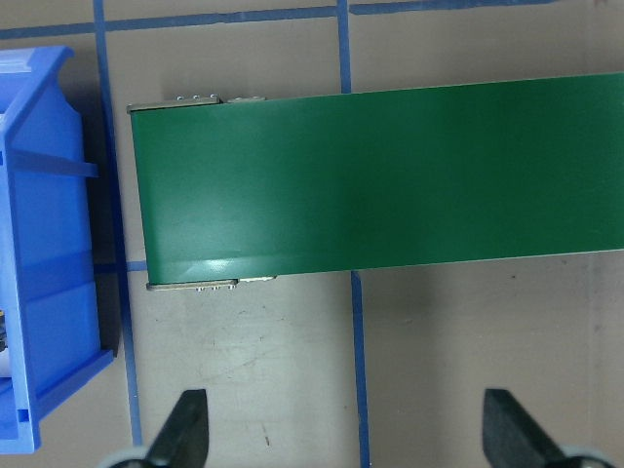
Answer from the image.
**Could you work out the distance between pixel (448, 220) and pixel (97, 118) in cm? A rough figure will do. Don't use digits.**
Thirty-five centimetres.

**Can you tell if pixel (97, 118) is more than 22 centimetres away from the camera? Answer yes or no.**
Yes.

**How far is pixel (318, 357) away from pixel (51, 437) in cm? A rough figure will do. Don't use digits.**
Thirty centimetres.

